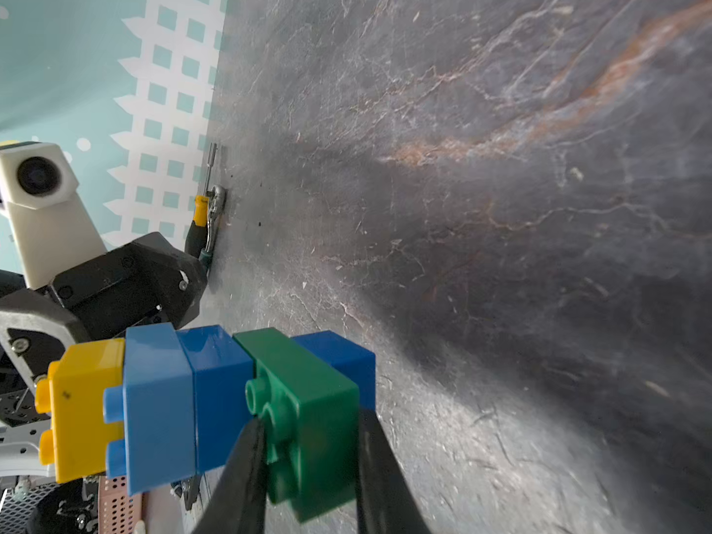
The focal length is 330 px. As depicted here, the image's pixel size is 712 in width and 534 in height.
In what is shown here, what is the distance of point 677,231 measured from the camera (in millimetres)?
93

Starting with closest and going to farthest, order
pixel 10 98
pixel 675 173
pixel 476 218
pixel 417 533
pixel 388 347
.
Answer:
pixel 417 533 < pixel 675 173 < pixel 476 218 < pixel 388 347 < pixel 10 98

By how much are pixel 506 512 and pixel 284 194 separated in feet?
0.753

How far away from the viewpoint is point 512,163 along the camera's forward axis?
0.409ft

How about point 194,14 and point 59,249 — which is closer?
point 59,249

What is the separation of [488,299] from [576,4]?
9.0cm

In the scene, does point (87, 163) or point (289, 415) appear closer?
point (289, 415)

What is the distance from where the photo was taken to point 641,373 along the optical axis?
0.096 meters

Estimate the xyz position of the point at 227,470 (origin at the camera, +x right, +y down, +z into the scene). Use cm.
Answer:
(-3.0, 4.5, 7.5)

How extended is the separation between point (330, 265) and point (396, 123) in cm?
8.5

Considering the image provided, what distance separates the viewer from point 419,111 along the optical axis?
0.160 meters

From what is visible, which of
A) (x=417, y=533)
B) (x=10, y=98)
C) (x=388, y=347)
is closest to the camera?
(x=417, y=533)

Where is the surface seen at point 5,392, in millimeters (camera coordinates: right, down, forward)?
(-296, 100, 238)

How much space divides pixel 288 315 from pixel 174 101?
53.8 cm

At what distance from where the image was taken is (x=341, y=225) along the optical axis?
204mm

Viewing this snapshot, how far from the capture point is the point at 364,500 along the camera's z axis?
75 mm

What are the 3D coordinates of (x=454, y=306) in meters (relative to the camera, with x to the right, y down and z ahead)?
(0.037, 0.014, 0.138)

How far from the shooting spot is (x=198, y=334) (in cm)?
12.2

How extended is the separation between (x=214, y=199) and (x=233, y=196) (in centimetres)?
4.1

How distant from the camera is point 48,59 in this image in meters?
0.458

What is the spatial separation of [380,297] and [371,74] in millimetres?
119

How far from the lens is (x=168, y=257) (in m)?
0.193

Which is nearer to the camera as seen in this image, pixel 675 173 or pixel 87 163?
pixel 675 173
